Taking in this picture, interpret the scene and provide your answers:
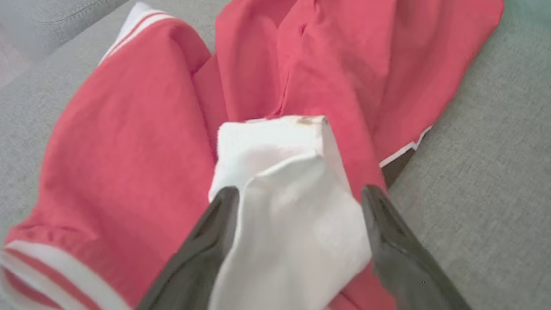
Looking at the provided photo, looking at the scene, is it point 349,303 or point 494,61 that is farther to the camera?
point 494,61

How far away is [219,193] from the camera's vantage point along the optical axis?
9.8 centimetres

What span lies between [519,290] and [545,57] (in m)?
0.153

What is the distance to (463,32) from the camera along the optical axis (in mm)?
188

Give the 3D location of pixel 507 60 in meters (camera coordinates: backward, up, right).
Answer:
(-0.187, 0.061, 0.148)

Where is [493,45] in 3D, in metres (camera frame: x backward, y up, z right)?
(-0.194, 0.072, 0.144)

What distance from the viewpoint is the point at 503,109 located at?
0.170 meters

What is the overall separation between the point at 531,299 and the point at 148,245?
0.165 m

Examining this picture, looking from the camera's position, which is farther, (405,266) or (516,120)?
(516,120)

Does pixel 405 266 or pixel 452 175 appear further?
pixel 452 175

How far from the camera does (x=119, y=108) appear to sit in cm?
13.5

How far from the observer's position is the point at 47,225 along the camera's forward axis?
11.6 cm

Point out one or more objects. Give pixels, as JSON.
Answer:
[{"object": "bunched white cuff", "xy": [285, 214]}]

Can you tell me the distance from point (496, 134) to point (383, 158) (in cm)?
7.1

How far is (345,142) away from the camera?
0.430 ft

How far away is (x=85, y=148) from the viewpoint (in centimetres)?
12.9

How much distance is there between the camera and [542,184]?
0.147m

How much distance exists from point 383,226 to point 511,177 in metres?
0.116
